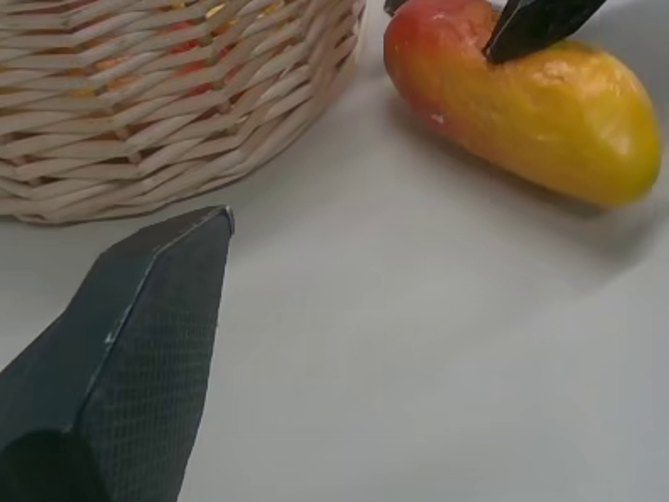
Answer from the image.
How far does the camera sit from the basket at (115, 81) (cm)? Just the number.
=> 19.8
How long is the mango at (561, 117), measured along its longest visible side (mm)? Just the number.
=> 110
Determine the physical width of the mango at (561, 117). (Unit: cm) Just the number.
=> 4.2
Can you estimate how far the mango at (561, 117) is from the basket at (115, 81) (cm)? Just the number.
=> 13.7
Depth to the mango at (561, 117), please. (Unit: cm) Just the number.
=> 21.3
